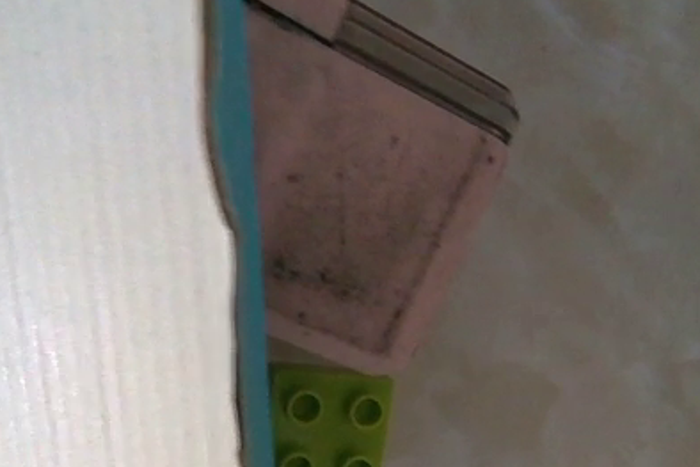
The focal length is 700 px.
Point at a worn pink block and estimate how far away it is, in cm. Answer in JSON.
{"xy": [377, 174], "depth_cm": 12.1}
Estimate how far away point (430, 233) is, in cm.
12.6
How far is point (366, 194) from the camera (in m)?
0.12
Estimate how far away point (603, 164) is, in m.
0.19
